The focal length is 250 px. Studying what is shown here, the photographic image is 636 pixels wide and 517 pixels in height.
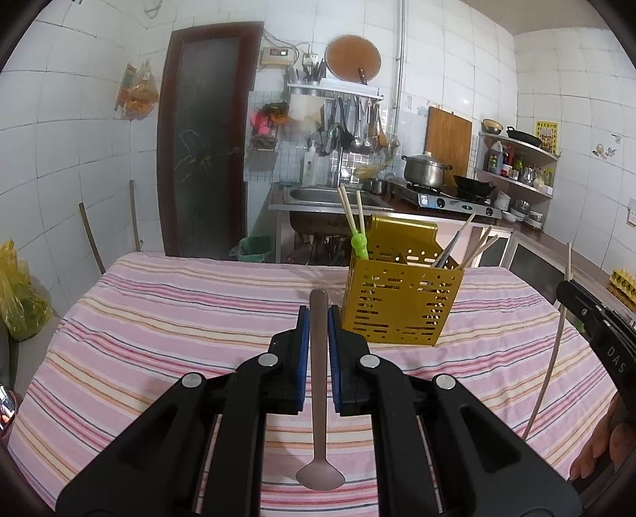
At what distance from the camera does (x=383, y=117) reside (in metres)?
1.408

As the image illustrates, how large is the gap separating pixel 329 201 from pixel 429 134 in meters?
1.019

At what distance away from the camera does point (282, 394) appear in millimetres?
64

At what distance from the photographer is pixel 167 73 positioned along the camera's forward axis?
3.534 feet

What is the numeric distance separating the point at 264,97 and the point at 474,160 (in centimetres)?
167.1

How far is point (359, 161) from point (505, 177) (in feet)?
3.869

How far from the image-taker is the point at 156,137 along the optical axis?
1.262 meters

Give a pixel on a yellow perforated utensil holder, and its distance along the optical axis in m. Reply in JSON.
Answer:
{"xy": [402, 302], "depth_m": 0.309}

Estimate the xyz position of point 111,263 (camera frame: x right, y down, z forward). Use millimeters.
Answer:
(-1332, 63, 1167)

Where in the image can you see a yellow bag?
(16, 298)

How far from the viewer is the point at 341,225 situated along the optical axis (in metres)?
1.166

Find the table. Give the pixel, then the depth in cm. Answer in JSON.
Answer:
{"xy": [159, 338], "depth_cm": 27.6}

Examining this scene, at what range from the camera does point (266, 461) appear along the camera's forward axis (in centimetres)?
16.5

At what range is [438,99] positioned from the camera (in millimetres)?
1392

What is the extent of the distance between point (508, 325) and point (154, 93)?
2.006m

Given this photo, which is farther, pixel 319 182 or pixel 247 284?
pixel 319 182

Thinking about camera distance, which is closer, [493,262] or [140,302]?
[140,302]

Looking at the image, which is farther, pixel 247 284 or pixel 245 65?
pixel 245 65

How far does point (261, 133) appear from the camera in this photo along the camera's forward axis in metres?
1.334

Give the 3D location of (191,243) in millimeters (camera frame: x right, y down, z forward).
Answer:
(-923, -74, 1630)

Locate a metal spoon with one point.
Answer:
(319, 398)
